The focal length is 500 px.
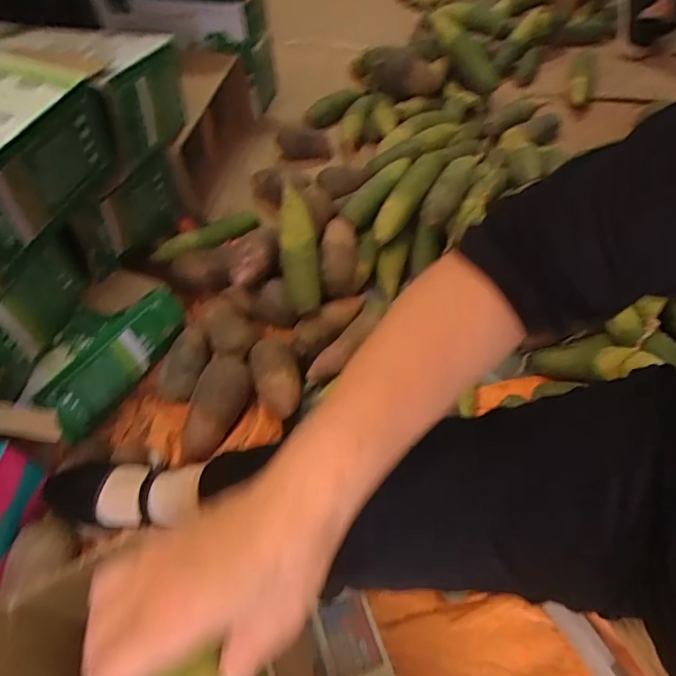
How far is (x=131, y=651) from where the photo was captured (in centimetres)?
21.3

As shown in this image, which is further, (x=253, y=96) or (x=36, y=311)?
(x=253, y=96)

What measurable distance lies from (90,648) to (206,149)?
1032 millimetres

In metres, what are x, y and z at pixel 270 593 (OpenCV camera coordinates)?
(-0.031, 0.118, 0.225)

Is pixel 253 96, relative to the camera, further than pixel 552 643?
Yes

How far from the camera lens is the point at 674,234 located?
22.4 cm

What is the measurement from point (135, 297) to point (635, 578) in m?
0.784

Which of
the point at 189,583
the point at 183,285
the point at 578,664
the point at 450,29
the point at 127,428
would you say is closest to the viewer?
the point at 189,583

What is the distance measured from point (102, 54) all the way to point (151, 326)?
16.67 inches

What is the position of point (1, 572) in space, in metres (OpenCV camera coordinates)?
(-0.400, 0.278, 0.591)

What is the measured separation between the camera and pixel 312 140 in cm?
118.2

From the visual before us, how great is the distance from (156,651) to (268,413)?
21.91 inches

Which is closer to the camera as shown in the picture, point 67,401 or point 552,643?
point 552,643

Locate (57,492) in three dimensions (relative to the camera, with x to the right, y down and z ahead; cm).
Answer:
(-36.5, 20.2, 65.0)

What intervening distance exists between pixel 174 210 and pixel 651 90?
132.5 centimetres

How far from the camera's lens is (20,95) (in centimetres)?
59.9

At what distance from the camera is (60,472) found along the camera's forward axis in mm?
663

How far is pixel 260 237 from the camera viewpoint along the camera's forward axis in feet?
2.849

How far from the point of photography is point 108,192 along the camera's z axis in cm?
79.6

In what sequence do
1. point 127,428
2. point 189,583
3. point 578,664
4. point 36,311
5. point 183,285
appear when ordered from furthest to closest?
point 183,285 → point 127,428 → point 36,311 → point 578,664 → point 189,583

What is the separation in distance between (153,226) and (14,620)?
0.772 metres

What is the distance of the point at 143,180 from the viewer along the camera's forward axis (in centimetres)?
91.6

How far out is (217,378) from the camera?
763 mm
